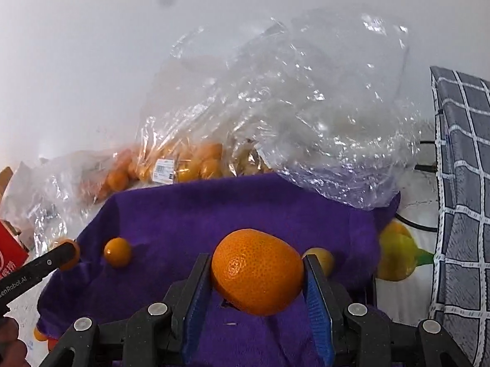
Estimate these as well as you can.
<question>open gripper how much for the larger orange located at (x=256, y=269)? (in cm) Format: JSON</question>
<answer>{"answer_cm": 4.1}</answer>
